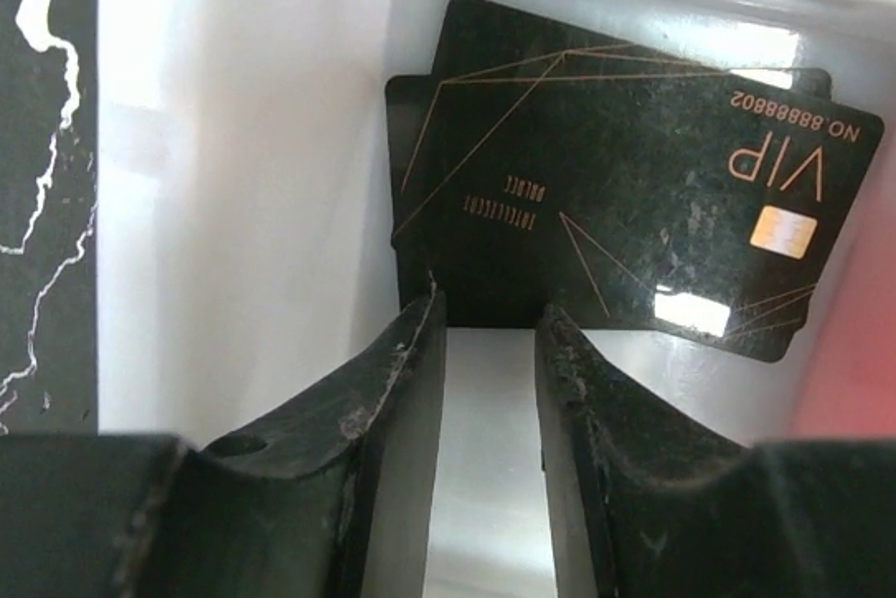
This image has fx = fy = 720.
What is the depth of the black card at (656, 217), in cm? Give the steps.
Real span ≈ 9.0 cm
Opposite edges: (392, 140), (823, 266)
Span in pixels = sqrt((823 - 392)^2 + (266 - 140)^2) = 449 px
Distance = focal length * real span / span in pixels = 720 * 9.0 / 449 = 14.4 cm
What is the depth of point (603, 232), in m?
0.14
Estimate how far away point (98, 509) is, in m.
0.03
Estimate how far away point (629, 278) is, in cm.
14.8
